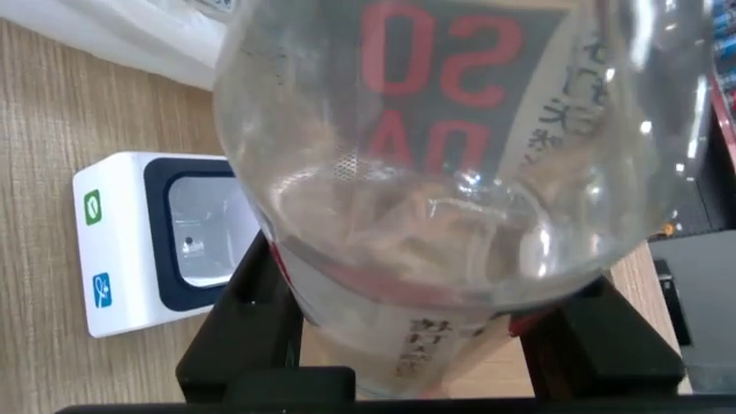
> Estimate depth: the surface at (77,197). Reply in plain English.
Relative to the camera, the surface at (77,197) sits at a depth of 223 mm.
> Estimate the distance that separates the surface at (20,377) and the surface at (181,251). Reply in plain English.
A straight line from the surface at (20,377) to the surface at (181,251) would be 99 mm long.
> The surface at (188,25) and the surface at (20,377): which of them is farther from the lens? Reply in plain English.
For the surface at (188,25) versus the surface at (20,377), the deeper object is the surface at (188,25).
> What's the distance from my viewpoint to the surface at (173,254)? Reply in plain English.
The image puts the surface at (173,254) at a depth of 214 mm.
> Range to the surface at (181,251)? Reply in plain English.
From the lens, the surface at (181,251) is about 218 mm away.
